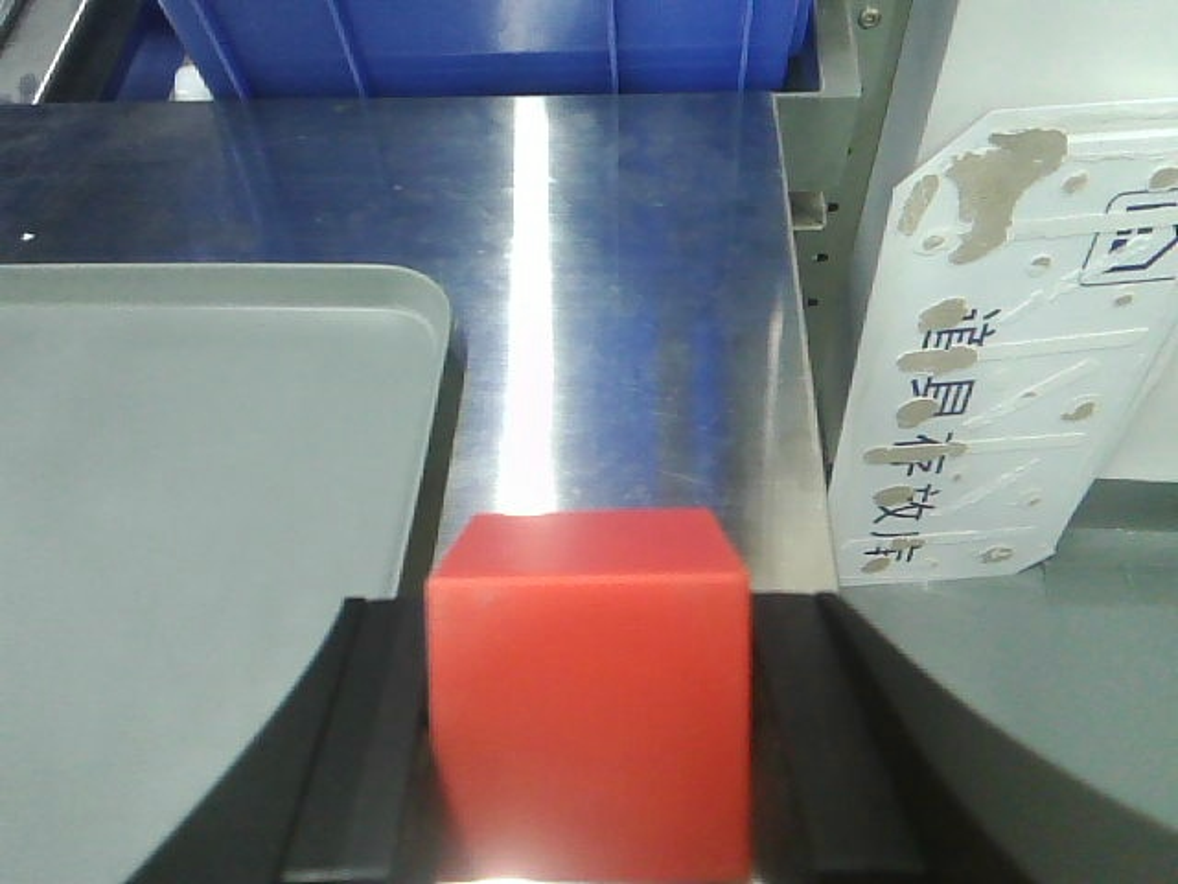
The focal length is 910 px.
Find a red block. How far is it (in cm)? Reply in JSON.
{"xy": [591, 663], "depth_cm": 9.2}
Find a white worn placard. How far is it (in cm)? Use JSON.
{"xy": [1024, 304], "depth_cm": 81.0}
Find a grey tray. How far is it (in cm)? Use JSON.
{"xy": [214, 424], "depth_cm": 34.1}
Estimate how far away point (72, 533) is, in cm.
31.5
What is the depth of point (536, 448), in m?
0.33
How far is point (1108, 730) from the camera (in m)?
1.00
